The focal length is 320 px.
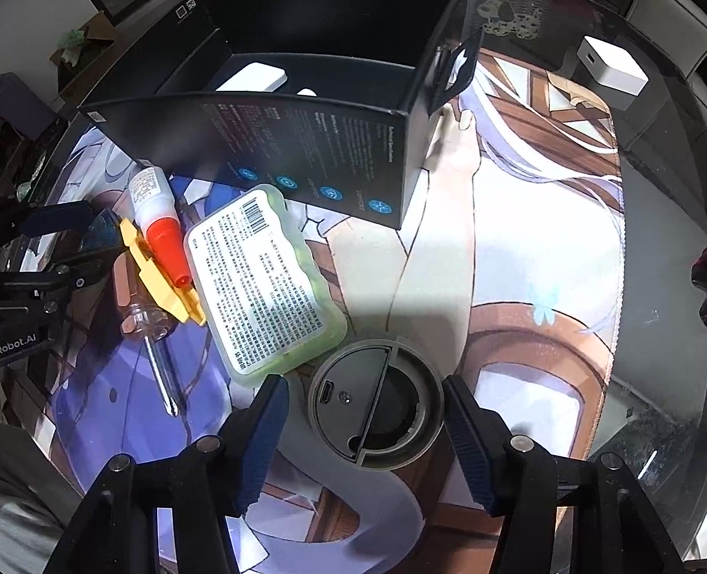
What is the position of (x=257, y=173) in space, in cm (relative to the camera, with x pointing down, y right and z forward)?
(-5.1, -4.3, 13.3)

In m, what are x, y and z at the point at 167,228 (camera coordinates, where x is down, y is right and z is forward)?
(-0.029, -0.090, 0.137)

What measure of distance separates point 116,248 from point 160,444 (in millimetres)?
104

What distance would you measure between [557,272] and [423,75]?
0.11m

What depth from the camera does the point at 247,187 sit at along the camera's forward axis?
15.3cm

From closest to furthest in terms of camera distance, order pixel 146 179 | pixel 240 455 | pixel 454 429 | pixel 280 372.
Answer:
pixel 240 455 < pixel 454 429 < pixel 280 372 < pixel 146 179

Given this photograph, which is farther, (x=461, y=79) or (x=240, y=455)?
(x=461, y=79)

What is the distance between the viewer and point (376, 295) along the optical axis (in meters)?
0.14

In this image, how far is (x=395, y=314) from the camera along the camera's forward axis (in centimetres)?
13.4

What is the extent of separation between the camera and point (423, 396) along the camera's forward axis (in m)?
0.11

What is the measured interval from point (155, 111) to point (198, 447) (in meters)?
0.12

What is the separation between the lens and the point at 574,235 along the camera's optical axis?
0.13m

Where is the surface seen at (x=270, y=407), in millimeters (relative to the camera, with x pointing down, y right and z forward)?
(38, -26, 94)

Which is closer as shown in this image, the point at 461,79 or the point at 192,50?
the point at 461,79

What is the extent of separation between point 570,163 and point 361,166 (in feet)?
0.43

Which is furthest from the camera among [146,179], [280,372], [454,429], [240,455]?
[146,179]

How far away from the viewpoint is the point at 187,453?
67 mm

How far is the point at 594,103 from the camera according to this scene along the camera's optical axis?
0.504 ft

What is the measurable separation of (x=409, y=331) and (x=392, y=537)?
0.310 feet

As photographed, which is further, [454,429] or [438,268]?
[438,268]

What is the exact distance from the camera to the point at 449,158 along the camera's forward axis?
150 mm

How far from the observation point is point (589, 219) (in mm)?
135

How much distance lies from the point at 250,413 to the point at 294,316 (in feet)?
0.14
